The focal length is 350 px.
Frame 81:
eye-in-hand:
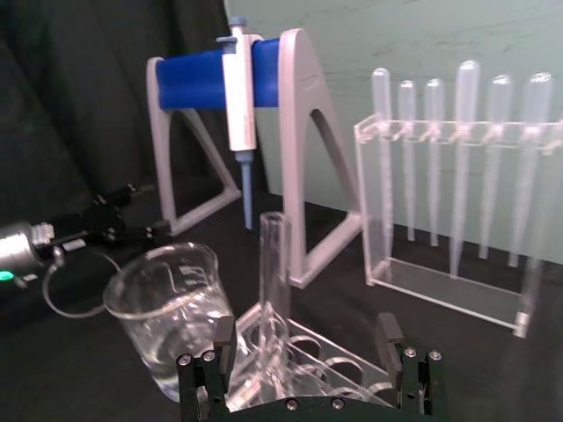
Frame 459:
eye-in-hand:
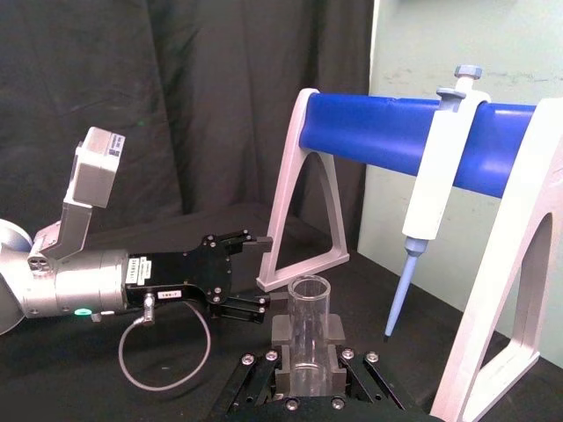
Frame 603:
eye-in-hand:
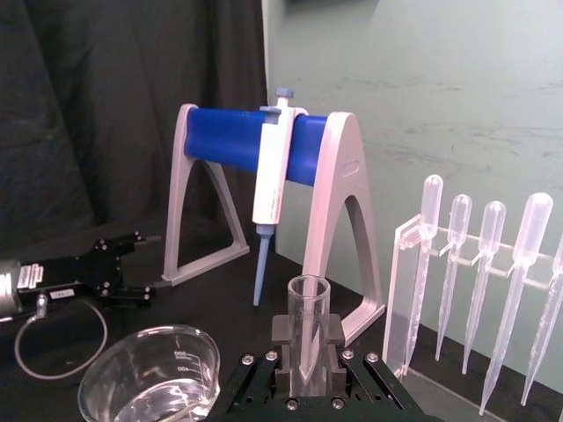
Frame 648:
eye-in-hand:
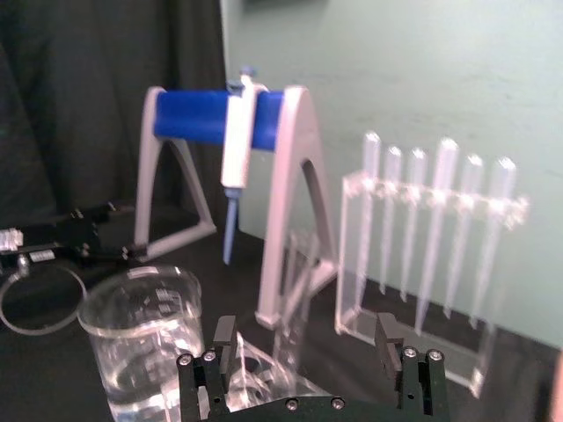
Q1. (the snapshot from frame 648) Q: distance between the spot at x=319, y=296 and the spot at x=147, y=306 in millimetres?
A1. 236 millimeters

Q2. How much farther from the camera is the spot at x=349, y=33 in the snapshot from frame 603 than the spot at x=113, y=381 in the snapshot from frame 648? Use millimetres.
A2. 463 millimeters

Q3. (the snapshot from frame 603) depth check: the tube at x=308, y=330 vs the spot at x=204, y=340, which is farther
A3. the spot at x=204, y=340

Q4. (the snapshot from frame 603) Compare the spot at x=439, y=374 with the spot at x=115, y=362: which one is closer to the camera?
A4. the spot at x=115, y=362

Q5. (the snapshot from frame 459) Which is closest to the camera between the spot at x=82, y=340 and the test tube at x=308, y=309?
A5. the test tube at x=308, y=309

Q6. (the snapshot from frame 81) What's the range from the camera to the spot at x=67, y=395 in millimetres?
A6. 352 millimeters

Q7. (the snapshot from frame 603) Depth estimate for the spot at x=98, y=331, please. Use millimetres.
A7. 464 millimeters

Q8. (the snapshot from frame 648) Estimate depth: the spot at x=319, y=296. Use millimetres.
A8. 481 millimeters

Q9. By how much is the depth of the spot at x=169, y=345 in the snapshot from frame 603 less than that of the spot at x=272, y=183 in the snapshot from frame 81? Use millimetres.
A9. 873 millimeters

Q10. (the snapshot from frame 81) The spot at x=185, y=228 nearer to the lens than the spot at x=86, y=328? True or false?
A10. false

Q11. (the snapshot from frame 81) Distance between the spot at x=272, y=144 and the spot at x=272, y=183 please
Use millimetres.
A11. 149 millimeters

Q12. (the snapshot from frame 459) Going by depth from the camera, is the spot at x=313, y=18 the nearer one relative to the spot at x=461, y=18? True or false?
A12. false

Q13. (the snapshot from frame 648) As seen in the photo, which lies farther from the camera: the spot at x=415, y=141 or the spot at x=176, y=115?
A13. the spot at x=415, y=141

